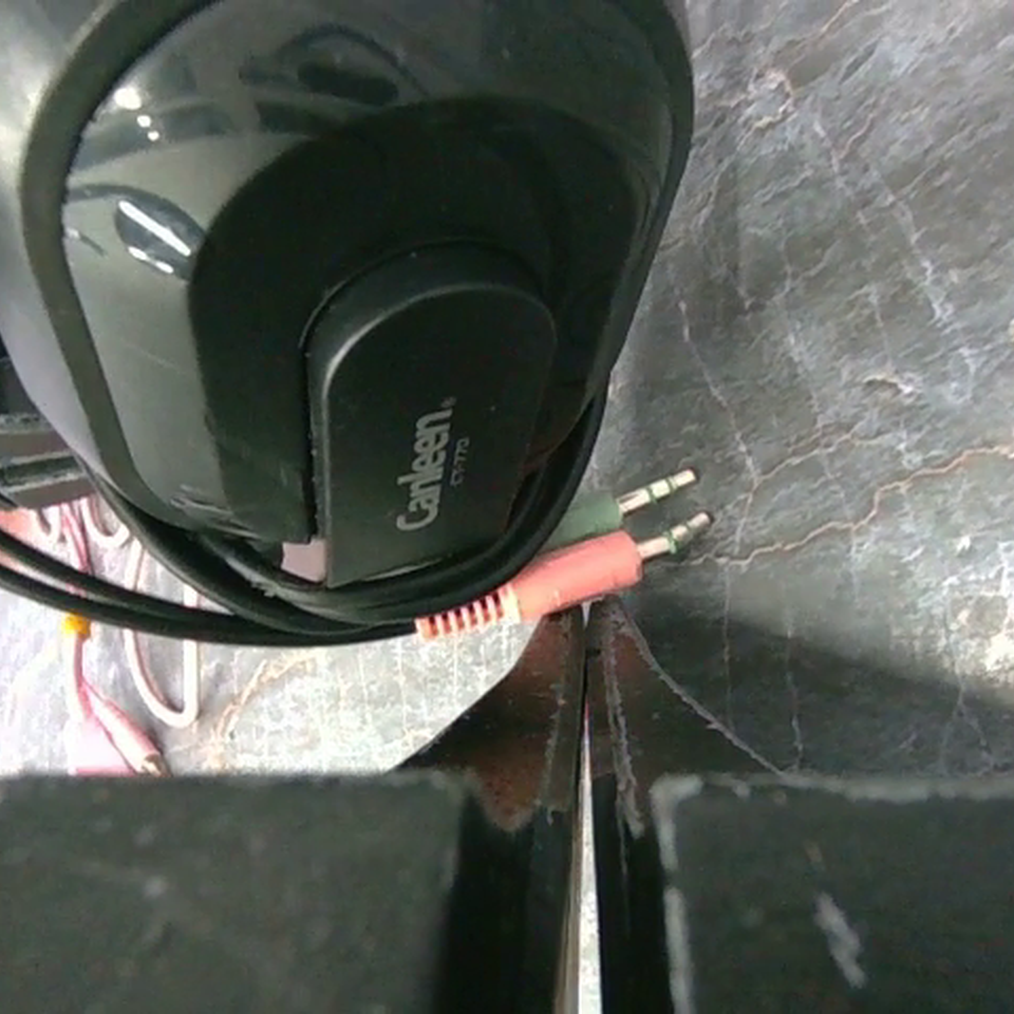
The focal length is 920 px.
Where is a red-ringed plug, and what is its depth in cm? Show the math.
Pixel: (592, 569)
Edge pixels: (417, 629), (697, 533)
Size in pixels = sqrt((697 - 417)^2 + (629 - 533)^2) = 296 px
True size ≈ 4.6 cm
Distance = focal length * true size / size in pixels = 920 * 4.6 / 296 = 14.3 cm
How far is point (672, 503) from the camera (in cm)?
14.8
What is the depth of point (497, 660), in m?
0.177
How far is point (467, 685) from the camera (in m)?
0.183
